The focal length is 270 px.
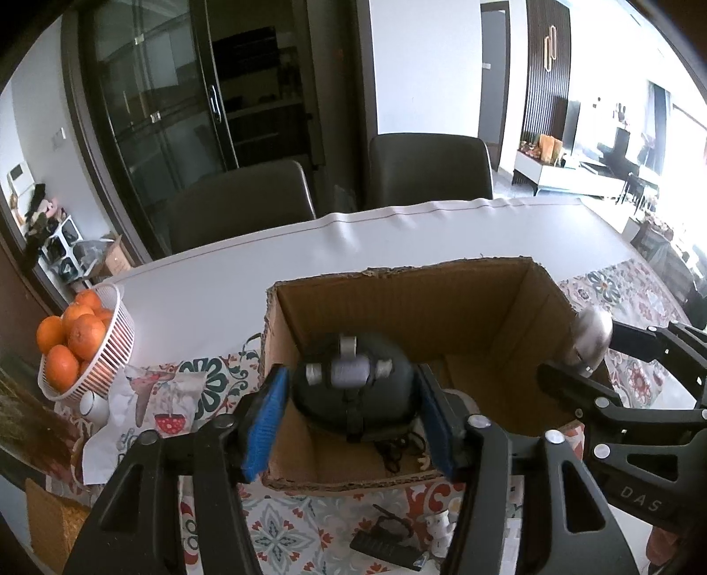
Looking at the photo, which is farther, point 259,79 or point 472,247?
point 259,79

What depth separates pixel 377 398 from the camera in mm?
94

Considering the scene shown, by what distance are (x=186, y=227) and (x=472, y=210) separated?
0.657m

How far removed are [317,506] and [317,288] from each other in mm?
212

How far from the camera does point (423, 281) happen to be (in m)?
0.201

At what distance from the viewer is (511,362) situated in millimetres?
256

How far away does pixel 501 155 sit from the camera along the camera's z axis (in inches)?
90.21

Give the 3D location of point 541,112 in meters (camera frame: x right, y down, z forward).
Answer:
(1.872, -1.845, 1.661)

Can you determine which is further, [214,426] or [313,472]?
[313,472]

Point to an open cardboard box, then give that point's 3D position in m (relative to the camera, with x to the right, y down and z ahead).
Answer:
(548,304), at (0.170, 0.003, 0.189)

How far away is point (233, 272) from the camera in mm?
455

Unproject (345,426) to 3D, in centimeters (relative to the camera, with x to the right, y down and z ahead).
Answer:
(-0.2, 4.5, 9.0)

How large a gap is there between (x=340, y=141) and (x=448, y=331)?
1.423 meters

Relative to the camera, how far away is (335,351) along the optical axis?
4.07 inches

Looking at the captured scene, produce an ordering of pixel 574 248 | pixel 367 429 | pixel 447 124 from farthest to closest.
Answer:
1. pixel 447 124
2. pixel 574 248
3. pixel 367 429

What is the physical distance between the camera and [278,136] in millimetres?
2472

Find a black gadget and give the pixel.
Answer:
(384, 546)

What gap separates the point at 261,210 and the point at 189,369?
0.369m

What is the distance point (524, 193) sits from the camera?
2107 mm

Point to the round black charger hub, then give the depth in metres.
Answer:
[354, 384], 0.096 metres
